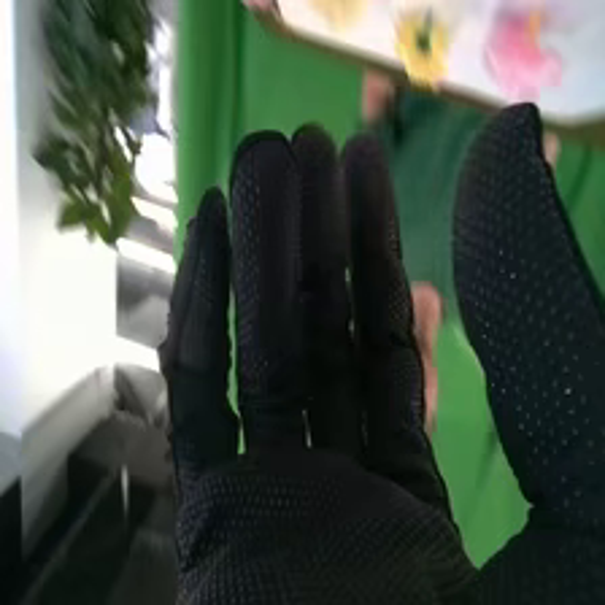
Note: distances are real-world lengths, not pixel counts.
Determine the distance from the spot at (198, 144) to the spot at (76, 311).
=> 208.8 cm
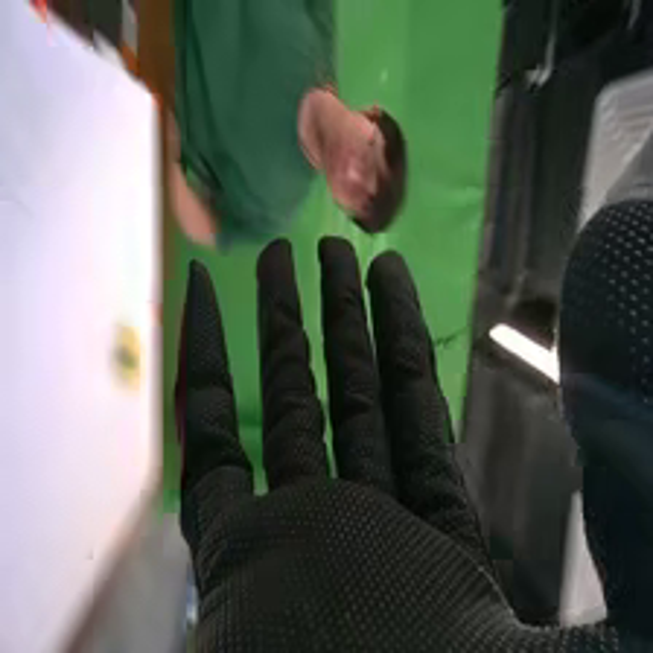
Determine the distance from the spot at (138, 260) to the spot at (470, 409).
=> 267.1 cm
